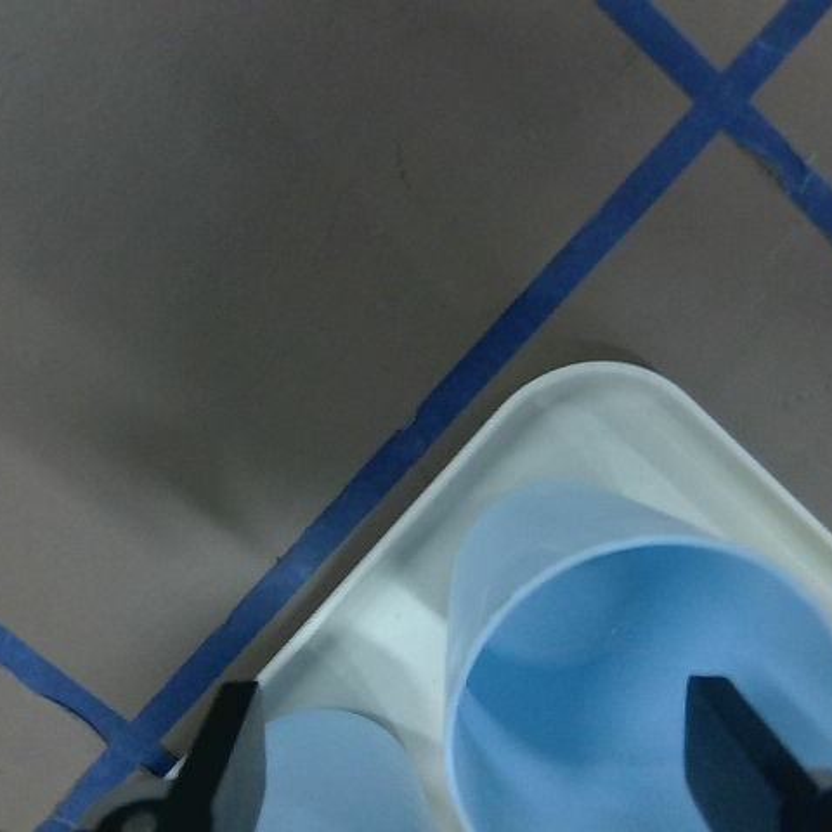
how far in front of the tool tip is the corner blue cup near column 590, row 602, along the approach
Approx. 0.060 metres
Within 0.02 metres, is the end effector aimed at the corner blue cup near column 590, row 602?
No
